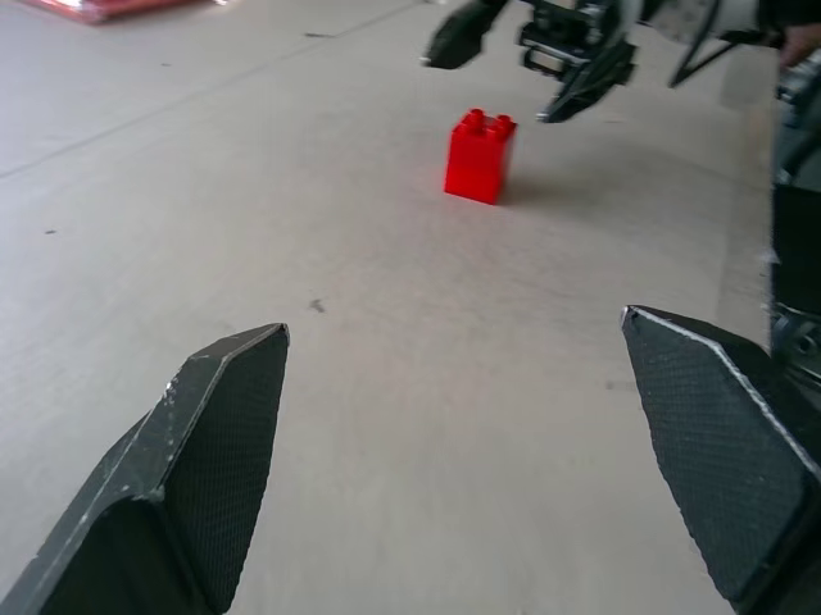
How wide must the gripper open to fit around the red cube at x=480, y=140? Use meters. 0.032 meters
